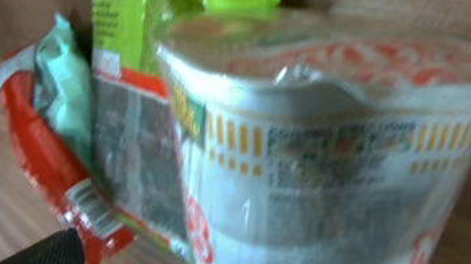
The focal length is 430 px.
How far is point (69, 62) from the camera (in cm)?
22.8
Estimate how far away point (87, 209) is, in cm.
22.6
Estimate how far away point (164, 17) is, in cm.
18.1
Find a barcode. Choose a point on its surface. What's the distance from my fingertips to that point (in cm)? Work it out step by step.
Where the fingertips would meet: pixel (286, 253), depth ≈ 9.5 cm
Barcode: pixel (95, 214), depth ≈ 22.6 cm
Ahead = object depth − fingertip depth = 22.6 − 9.5 = 13.1 cm
Right of the fingertips ≈ -10.1 cm
Down from the fingertips ≈ 2.8 cm
Distance = √(ahead² + right² + down²) = √(13.1² + (-10.1)² + 2.8²) = 16.8 cm
